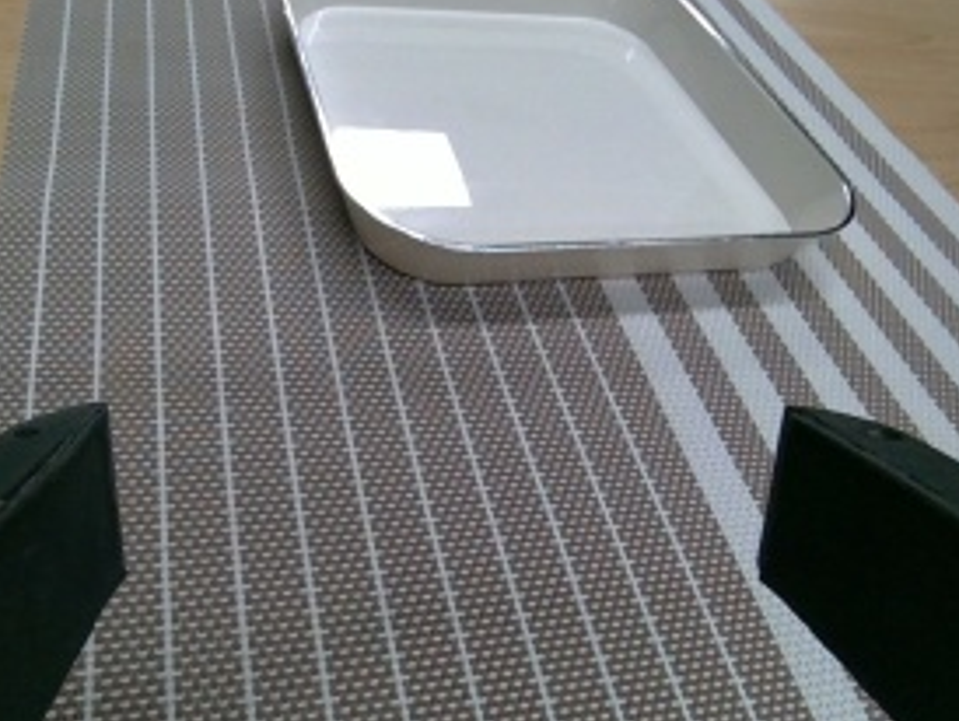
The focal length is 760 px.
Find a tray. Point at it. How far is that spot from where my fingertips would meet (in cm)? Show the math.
Where the fingertips would meet: at (439, 449), depth: about 11.4 cm
Tray: at (561, 141), depth: about 23.9 cm
Forward = object depth - fingertip depth = 23.9 - 11.4 = 12.5 cm
Right of the fingertips: about 4.9 cm
Down from the fingertips: about -8.9 cm
Distance = sqrt(forward^2 + right^2 + down^2) = sqrt(12.5^2 + 4.9^2 + (-8.9)^2) = 16.1 cm
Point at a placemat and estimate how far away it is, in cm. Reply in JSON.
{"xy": [442, 617], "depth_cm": 13.9}
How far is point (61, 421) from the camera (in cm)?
8.9
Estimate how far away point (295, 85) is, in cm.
23.3
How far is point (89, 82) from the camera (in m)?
0.217
